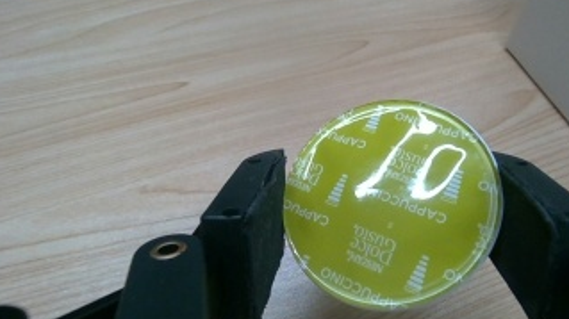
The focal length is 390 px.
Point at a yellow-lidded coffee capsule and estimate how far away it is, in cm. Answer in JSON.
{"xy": [393, 198], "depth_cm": 8.7}
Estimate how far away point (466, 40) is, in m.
0.221
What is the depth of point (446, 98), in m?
0.194
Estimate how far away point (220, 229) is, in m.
0.069
